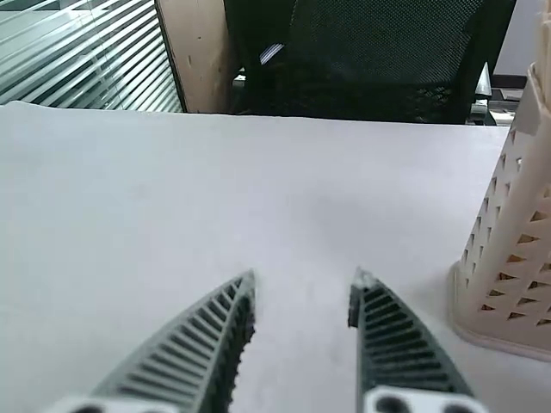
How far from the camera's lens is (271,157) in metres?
0.38

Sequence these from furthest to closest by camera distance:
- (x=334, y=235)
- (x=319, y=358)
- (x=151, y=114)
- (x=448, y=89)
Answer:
(x=448, y=89)
(x=151, y=114)
(x=334, y=235)
(x=319, y=358)

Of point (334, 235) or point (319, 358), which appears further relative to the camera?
point (334, 235)

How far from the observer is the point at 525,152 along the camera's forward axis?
17.6cm

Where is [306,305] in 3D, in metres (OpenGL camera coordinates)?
(0.026, -0.069, -0.263)

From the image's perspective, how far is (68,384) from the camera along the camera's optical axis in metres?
0.23

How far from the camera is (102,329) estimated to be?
0.26 meters

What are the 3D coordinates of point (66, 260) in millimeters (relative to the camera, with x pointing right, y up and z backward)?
(-152, -44, -297)

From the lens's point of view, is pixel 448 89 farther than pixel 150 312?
Yes

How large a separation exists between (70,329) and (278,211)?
0.17m

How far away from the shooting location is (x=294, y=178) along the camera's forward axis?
0.35 meters

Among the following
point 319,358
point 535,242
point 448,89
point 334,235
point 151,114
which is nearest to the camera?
point 535,242

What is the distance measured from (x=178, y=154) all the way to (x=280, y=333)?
0.700 feet

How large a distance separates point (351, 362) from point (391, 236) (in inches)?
4.22

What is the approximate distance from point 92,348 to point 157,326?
4.1 cm

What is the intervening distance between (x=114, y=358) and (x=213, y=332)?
0.581ft

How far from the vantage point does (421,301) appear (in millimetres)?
263

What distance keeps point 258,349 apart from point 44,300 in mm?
154

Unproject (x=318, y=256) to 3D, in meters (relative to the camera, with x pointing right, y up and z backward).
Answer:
(0.038, -0.041, -0.291)

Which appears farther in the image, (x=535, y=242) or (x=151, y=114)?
(x=151, y=114)

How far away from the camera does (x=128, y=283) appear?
28.0 cm

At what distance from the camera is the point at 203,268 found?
28.7 cm

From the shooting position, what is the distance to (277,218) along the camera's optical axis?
319mm
